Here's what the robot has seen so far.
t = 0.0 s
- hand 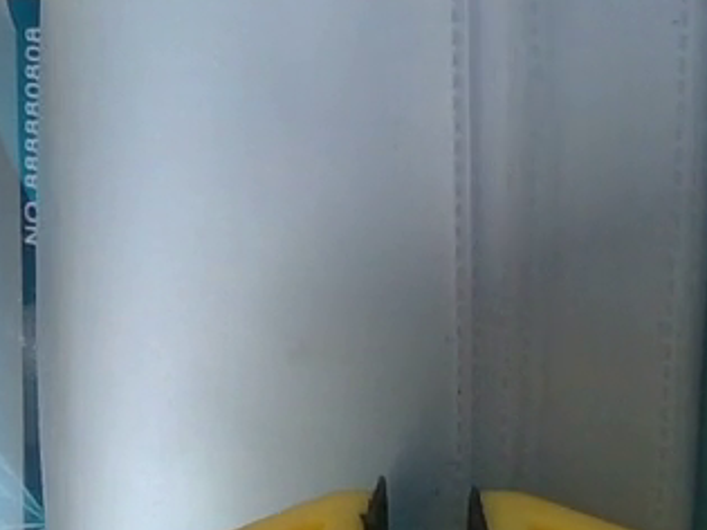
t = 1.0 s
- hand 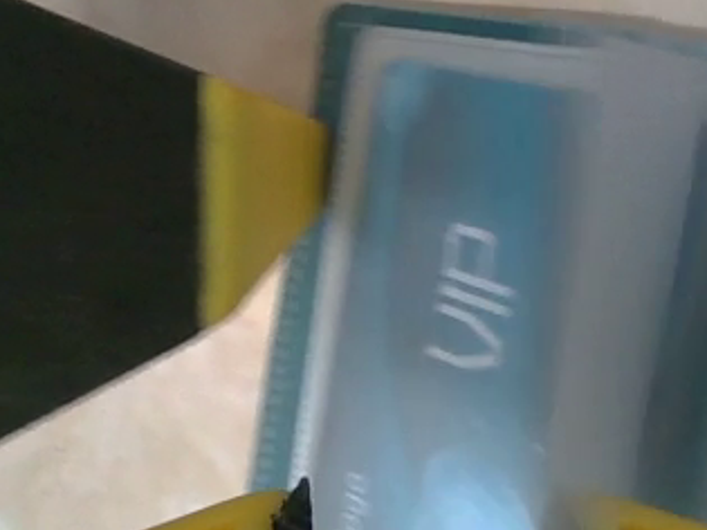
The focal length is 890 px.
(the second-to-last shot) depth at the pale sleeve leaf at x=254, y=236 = 95 mm.
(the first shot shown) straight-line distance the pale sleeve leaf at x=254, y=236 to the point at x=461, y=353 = 25 mm.
